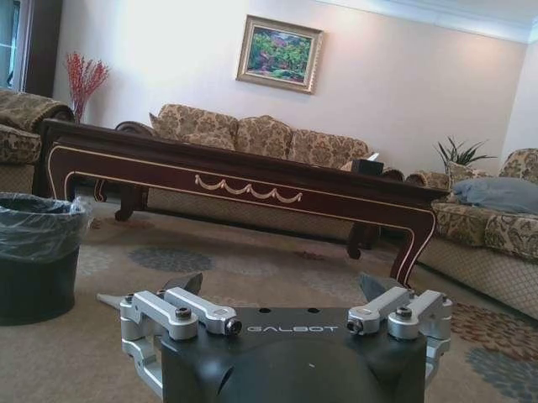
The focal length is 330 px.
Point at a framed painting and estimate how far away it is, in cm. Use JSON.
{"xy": [279, 50], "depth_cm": 333.7}
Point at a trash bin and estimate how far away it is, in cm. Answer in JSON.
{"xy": [42, 230], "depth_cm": 72.9}
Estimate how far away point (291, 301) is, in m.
1.179
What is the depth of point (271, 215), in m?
2.513
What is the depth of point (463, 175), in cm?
218.8
